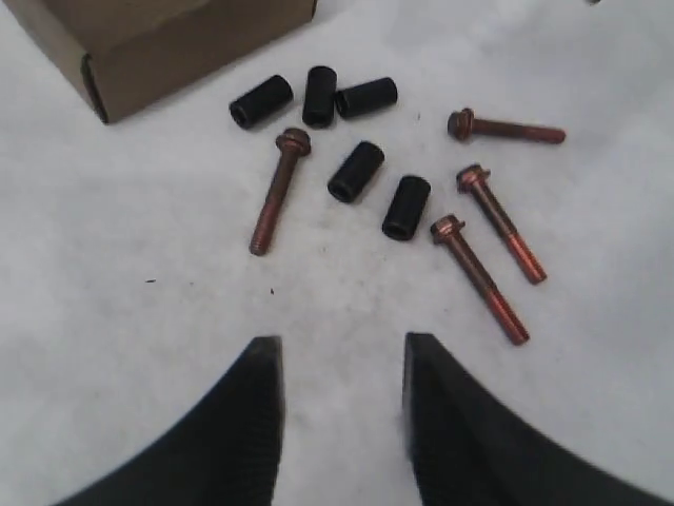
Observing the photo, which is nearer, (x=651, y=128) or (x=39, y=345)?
(x=39, y=345)

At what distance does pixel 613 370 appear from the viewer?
0.247m

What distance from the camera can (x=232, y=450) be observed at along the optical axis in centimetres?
7.4

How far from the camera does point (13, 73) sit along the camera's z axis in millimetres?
256

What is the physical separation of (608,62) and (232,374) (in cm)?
33.9

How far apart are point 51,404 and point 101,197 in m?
0.090

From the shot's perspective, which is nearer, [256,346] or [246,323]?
[256,346]

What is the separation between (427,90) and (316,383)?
0.581 feet

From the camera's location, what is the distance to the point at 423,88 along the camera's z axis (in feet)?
0.988

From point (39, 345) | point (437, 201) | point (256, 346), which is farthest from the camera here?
point (437, 201)

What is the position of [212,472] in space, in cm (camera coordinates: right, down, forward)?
(-1.6, 3.1, 6.8)

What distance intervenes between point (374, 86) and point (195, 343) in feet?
0.525

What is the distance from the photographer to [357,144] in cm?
27.4

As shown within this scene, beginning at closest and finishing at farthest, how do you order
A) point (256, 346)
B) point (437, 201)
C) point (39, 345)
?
point (256, 346)
point (39, 345)
point (437, 201)

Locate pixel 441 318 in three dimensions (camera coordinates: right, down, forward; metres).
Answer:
(0.049, 0.041, 0.243)

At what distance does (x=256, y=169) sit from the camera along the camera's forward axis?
0.853ft

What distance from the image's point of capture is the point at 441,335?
0.787 feet

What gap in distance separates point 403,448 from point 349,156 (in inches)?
5.53

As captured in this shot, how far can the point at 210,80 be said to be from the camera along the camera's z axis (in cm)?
27.9

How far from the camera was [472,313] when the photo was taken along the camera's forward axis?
0.247 meters

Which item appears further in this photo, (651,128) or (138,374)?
(651,128)

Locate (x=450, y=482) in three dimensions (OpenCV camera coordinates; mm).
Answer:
(18, 39, 82)

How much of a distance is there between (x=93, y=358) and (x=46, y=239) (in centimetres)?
5.7
